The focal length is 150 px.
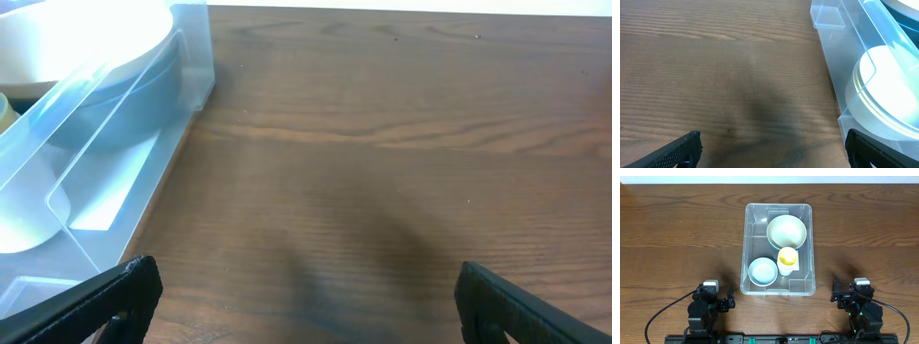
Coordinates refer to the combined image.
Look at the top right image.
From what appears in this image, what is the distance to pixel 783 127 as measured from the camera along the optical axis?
0.20 meters

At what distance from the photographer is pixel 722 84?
0.23 metres

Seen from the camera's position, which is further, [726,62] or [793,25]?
[793,25]

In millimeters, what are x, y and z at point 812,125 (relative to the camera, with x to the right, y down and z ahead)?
(57, 56, 208)

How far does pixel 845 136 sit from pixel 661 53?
31.2 centimetres

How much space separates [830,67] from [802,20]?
141mm

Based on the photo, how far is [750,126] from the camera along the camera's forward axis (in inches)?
7.84

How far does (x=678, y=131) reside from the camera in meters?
0.19

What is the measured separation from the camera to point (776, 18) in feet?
1.11

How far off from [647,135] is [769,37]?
0.24m

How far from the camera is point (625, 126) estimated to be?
184mm

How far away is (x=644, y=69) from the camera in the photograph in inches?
9.09

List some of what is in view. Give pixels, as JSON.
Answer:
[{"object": "light-blue bowl", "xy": [886, 93]}]

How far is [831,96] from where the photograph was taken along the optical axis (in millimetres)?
237

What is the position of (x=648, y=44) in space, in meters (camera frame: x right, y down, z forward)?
(-0.211, -0.070, 0.261)

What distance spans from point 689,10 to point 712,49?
0.13 meters
